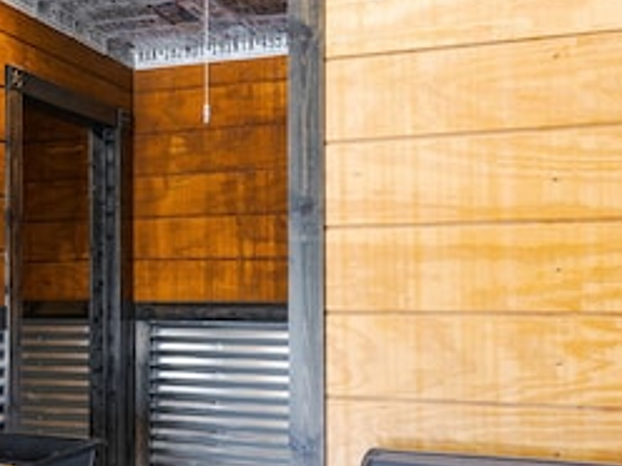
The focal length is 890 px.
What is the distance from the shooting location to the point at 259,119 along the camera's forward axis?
4.19 meters

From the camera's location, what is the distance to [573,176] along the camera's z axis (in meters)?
1.73

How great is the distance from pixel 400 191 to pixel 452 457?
517 millimetres

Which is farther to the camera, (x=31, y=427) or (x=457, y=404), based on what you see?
(x=31, y=427)

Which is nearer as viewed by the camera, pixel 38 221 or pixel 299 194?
pixel 299 194

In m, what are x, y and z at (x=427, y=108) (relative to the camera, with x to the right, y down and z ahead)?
(0.22, -0.24, 1.79)

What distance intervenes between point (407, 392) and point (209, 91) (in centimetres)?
278

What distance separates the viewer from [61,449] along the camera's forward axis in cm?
251

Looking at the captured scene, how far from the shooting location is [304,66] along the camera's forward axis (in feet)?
6.02

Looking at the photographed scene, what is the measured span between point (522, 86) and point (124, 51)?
2856 millimetres

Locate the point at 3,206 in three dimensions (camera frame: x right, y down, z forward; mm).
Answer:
(-1120, -98, 3110)

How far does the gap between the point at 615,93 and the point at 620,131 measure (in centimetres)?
7

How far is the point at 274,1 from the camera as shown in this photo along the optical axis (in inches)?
146

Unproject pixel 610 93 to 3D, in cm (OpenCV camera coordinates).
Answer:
(53, -25, 173)

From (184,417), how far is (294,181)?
2.59 metres

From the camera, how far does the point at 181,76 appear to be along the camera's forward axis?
4.31 meters

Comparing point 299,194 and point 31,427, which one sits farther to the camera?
point 31,427

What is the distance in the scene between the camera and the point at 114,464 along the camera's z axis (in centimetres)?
408

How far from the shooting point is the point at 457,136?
177cm

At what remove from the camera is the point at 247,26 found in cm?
406

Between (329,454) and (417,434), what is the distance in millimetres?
177
